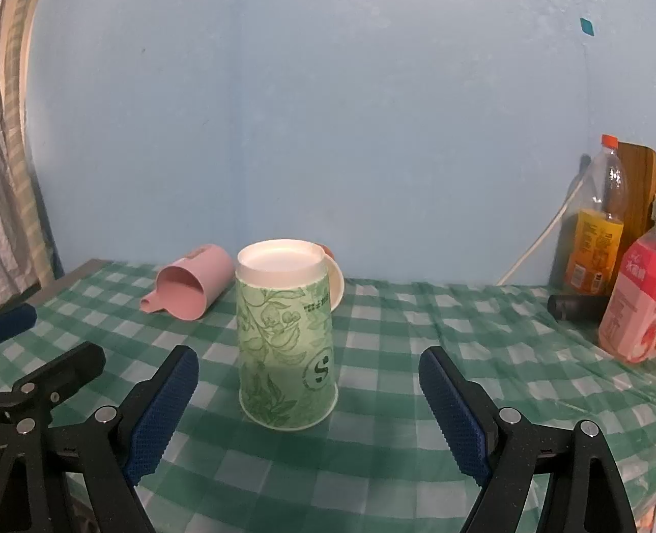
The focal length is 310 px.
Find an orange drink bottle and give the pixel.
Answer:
[597, 227]

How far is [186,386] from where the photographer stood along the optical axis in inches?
3.62

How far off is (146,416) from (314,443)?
17.3cm

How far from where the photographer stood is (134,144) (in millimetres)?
425

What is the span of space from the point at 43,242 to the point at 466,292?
814 mm

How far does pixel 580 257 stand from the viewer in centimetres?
36.1

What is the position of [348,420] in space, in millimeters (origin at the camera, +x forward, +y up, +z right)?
(229, -123, 17)

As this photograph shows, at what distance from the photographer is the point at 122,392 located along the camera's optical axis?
22.9 centimetres

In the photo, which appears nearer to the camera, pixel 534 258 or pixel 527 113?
pixel 527 113

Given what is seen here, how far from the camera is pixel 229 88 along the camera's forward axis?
38.3 centimetres

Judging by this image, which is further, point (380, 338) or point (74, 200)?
point (74, 200)

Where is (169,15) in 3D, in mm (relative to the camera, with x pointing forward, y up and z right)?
(332, 406, -247)

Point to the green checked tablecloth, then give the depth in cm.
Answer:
[475,344], 31.6 cm

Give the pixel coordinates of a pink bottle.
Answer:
[640, 299]

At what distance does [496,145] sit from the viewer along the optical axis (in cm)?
37.7

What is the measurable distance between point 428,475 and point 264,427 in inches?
5.10

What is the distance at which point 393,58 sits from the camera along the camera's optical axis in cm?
34.8

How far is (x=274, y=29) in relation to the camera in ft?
1.125

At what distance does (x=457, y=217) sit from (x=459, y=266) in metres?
0.077

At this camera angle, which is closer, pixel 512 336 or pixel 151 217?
pixel 512 336
